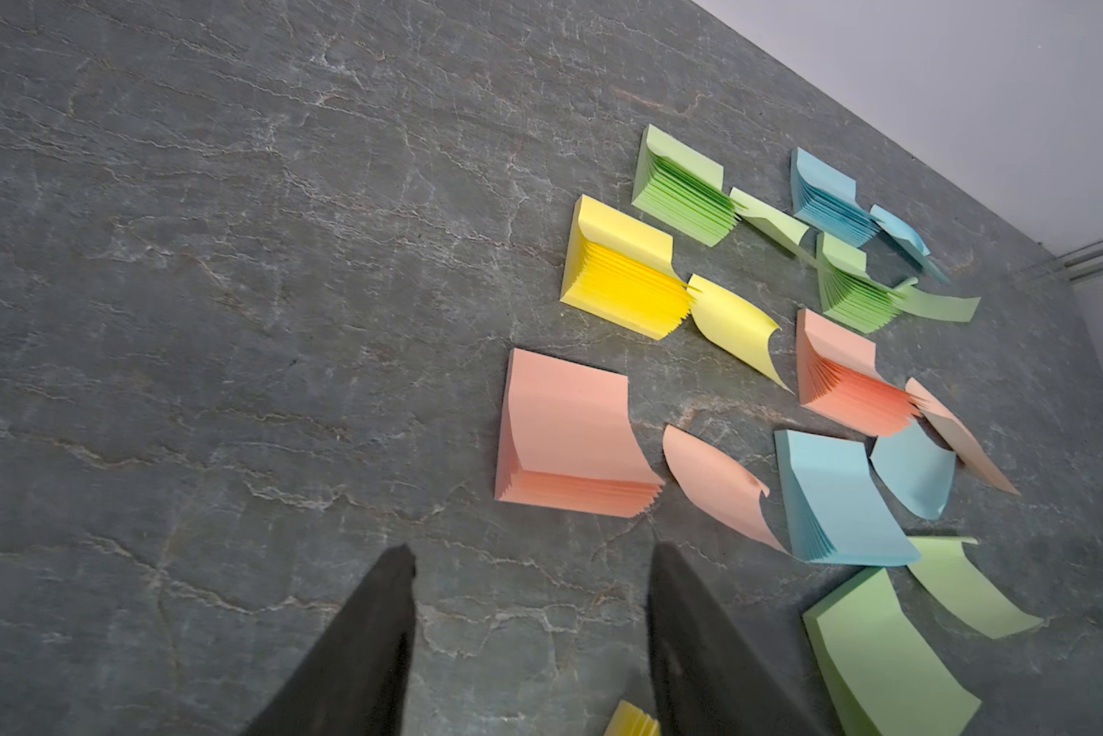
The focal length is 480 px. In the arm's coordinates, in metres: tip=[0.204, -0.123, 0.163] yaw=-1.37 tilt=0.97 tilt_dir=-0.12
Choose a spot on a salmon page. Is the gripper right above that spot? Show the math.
Salmon page: pixel (714, 484)
Where the gripper would land: (382, 555)
Error right in the picture ≈ 0.197 m
Error up in the picture ≈ 0.034 m
Picture right, in the arm's axes = (cos(yaw), sin(yaw)) = (cos(-1.37), sin(-1.37)) = (0.199, -0.980)
Picture up, in the arm's axes = (-sin(yaw), cos(yaw)) = (0.980, 0.199)
Move = error right · picture right + error up · picture up = 0.197 · (0.199, -0.980) + 0.034 · (0.980, 0.199) = (0.073, -0.186) m
Goal = tip + move = (0.204, -0.123) + (0.073, -0.186) = (0.277, -0.309) m
Length of the move = √(0.073² + (-0.186)²) = 0.200 m
Lined up (within 0.02 m)? 0.200 ≥ 0.02, so no
